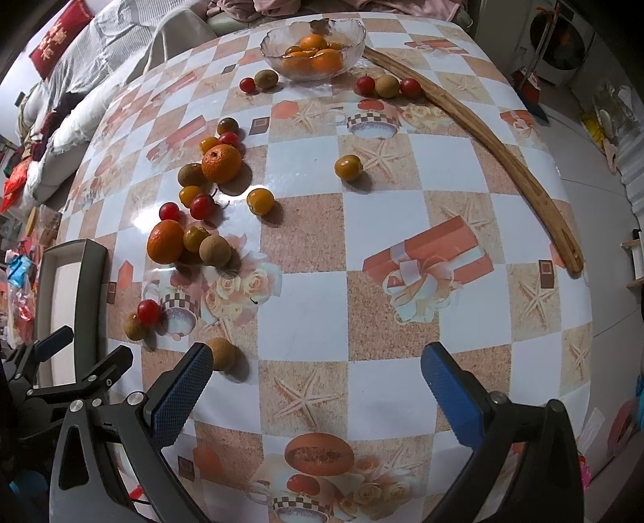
Input: In this picture, how far from the camera is point column 172, row 223?
Output: It's roughly 7.0 inches from the lens.
Input: Depth to the long wooden stick at column 483, row 133, please.
Output: That's 6.5 inches.
Input: What depth would a depth sensor at the camera report for the longan at column 221, row 353?
Output: Roughly 6.2 inches from the viewpoint.
Input: The longan at column 221, row 353 from the long wooden stick at column 483, row 133, distance?
Output: It's about 11.5 inches.
Input: Range to point column 261, row 378?
Output: 6.7 inches from the camera.
Input: Estimate depth: point column 451, row 434.
Output: 5.4 inches from the camera.
